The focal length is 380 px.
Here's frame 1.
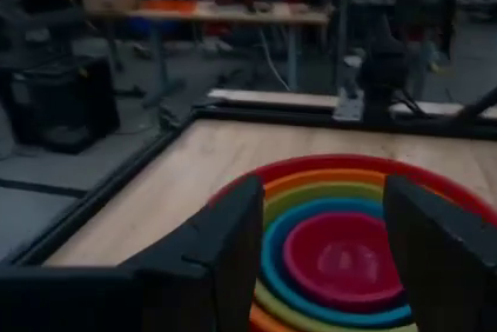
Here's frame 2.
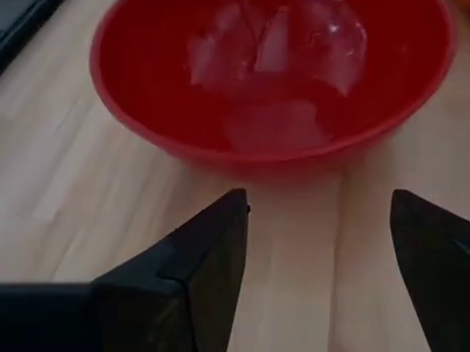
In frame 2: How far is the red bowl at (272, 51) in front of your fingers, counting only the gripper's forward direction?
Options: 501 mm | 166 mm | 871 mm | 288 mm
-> 288 mm
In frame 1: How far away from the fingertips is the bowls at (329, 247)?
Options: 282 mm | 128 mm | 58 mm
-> 282 mm
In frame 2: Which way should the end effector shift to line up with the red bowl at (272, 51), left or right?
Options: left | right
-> left
